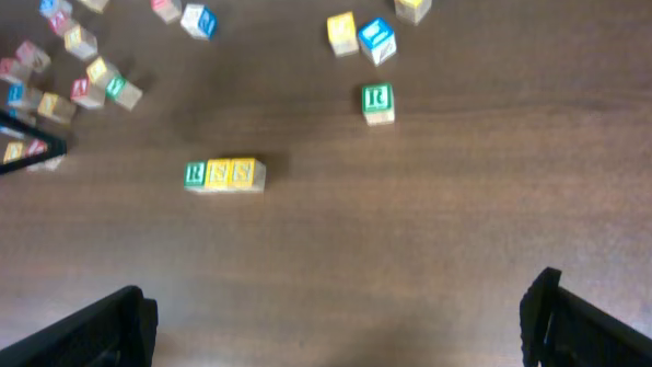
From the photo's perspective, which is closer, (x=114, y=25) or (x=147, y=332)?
(x=147, y=332)

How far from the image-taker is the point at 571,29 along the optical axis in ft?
1.192

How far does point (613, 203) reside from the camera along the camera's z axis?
31.7 centimetres

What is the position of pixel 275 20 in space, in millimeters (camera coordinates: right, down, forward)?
(-69, -220, 473)

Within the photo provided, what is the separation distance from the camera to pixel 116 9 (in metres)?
0.570

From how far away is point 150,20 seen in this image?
541 mm

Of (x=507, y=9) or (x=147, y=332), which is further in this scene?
(x=507, y=9)

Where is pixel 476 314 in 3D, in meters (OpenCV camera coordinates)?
(0.137, 0.120, 0.325)

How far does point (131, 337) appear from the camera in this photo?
0.273 ft

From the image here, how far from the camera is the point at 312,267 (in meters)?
0.378

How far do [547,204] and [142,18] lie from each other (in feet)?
1.993

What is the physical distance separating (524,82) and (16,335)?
693 mm

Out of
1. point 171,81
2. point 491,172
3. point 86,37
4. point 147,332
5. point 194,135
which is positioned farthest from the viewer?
point 86,37

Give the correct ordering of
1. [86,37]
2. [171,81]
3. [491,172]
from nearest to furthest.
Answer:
[491,172] → [171,81] → [86,37]

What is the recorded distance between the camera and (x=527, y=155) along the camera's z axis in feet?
1.135

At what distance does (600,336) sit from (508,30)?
396 mm

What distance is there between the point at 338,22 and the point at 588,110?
10.70 inches

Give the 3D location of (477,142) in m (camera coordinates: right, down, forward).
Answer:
(0.154, -0.041, 0.362)

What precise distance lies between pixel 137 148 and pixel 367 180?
1.064 feet

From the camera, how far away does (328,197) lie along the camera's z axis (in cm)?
39.1

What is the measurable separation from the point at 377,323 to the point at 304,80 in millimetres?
288

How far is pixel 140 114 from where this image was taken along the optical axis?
49.8 centimetres

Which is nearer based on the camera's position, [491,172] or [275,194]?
[491,172]
